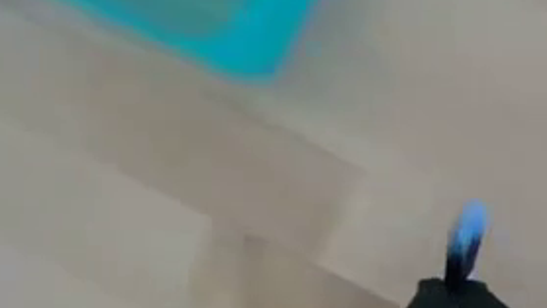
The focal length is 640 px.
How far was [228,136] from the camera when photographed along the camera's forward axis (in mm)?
289

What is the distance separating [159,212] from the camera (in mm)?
290

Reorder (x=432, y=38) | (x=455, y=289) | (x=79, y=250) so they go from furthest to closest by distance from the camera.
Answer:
(x=79, y=250) → (x=432, y=38) → (x=455, y=289)

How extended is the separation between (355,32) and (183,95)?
8.2 cm

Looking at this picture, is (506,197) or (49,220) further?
(49,220)

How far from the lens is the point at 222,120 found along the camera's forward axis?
0.291 metres

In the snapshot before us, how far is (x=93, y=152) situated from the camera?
1.002ft

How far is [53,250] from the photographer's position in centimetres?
30.1

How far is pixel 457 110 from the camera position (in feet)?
0.862

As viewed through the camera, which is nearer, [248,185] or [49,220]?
[248,185]

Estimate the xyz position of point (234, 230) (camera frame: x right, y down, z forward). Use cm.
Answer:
(-1.6, 3.3, 27.9)

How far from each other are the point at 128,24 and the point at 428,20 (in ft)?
0.450

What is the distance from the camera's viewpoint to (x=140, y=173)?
29.7cm

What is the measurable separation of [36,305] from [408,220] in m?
0.167

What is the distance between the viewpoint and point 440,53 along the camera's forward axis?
0.885 ft

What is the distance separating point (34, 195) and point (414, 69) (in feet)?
0.587

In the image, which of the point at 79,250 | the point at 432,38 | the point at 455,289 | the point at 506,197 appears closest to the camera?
the point at 455,289

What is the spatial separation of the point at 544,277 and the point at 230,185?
13.8cm

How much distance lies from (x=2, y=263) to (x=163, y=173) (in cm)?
8.3

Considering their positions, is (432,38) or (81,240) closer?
(432,38)

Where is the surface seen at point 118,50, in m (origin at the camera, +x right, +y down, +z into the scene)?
(-0.068, -0.047, 0.313)

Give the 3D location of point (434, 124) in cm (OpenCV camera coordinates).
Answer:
(6.8, -1.3, 26.4)

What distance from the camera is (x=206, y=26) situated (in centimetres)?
30.3
